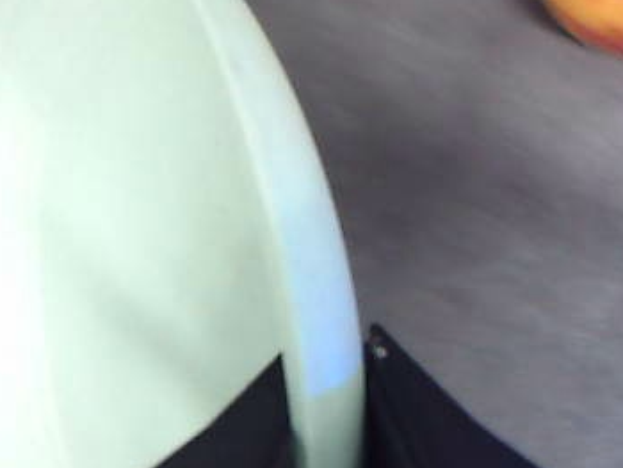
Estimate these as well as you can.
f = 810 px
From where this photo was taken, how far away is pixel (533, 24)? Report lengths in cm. 26.9
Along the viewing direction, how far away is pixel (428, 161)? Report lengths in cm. 28.0
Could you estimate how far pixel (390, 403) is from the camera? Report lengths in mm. 104
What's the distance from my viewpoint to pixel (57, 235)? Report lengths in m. 0.221
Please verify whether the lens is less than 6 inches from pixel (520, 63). No.
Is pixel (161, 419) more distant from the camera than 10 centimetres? Yes.
